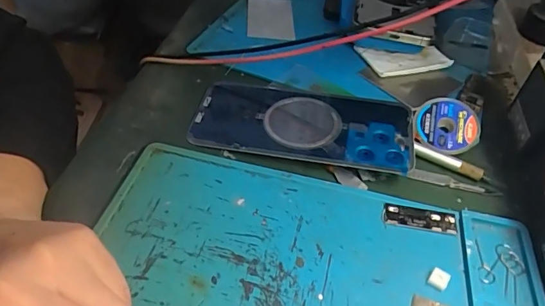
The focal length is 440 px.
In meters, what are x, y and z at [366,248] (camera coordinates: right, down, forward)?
(0.055, 0.055, 0.258)

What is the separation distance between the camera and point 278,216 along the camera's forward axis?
0.879ft

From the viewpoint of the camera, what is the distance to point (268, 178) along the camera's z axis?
290 mm

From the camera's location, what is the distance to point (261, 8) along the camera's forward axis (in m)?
0.454

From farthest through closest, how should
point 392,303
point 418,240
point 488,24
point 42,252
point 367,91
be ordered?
1. point 488,24
2. point 367,91
3. point 418,240
4. point 392,303
5. point 42,252

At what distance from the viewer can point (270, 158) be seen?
30.1 cm

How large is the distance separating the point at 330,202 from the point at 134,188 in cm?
12.2

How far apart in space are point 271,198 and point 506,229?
0.480 ft

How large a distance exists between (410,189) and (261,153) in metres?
0.104

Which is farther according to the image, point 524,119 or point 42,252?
point 524,119

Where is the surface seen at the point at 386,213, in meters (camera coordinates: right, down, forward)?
(0.071, 0.037, 0.277)

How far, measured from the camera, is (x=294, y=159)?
0.302 metres

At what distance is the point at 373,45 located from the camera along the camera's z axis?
401mm

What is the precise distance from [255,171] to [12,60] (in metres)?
0.189

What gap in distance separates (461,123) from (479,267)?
0.114 meters

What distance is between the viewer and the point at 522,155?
0.292 m

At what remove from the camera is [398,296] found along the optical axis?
23.6 cm

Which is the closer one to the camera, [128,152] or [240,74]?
[128,152]

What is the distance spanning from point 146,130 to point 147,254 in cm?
10.2

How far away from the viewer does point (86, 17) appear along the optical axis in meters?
1.339

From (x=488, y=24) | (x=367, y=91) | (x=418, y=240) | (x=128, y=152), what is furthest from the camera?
(x=488, y=24)

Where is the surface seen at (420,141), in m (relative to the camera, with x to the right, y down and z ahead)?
(0.108, -0.009, 0.322)
